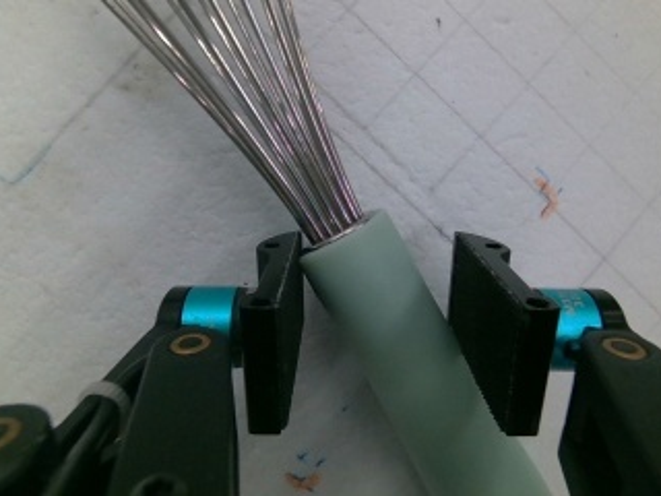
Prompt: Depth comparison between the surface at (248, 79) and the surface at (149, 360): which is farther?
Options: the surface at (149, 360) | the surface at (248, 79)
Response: the surface at (248, 79)

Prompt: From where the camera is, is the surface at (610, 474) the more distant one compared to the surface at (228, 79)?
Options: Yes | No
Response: No

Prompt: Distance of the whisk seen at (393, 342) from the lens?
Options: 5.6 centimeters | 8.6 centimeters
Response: 8.6 centimeters

